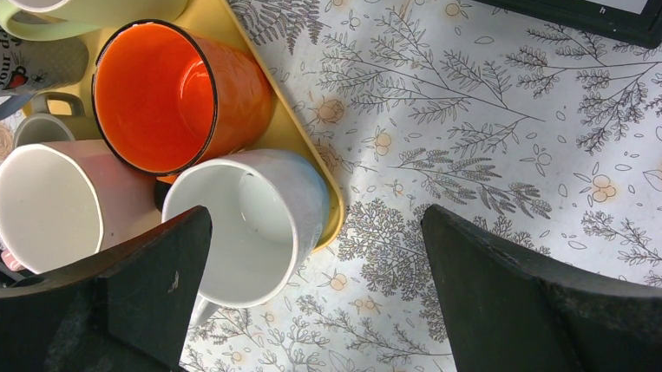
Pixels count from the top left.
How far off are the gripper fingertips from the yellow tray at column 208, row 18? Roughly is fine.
8 inches in a straight line.
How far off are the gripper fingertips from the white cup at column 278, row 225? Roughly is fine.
6 inches in a straight line.
